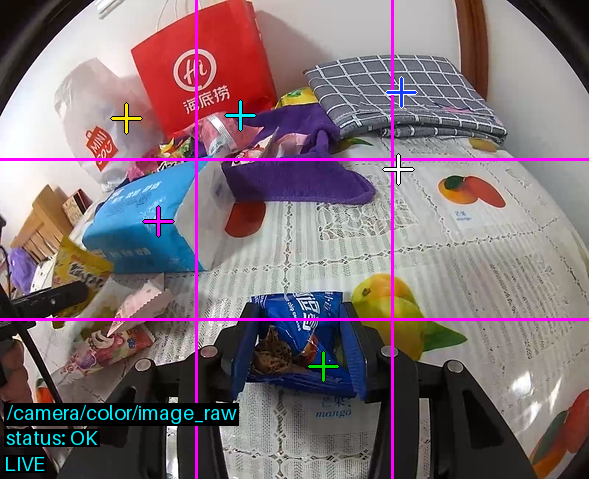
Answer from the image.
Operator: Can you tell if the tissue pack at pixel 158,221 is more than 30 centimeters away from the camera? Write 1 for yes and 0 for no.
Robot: 0
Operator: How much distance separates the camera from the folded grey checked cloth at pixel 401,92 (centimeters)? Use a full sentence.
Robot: The range from the camera to the folded grey checked cloth at pixel 401,92 is 28.6 centimeters.
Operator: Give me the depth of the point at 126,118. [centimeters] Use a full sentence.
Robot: The point at 126,118 lies at roughly 29.4 centimeters from the camera.
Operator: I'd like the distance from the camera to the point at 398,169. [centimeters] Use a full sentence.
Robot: The estimated depth of the point at 398,169 from the camera is 20.8 centimeters.
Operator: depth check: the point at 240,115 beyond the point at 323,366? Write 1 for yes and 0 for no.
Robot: 1
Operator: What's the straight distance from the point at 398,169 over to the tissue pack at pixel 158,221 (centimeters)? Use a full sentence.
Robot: The segment joining the point at 398,169 and the tissue pack at pixel 158,221 has a length of 22.0 centimeters.
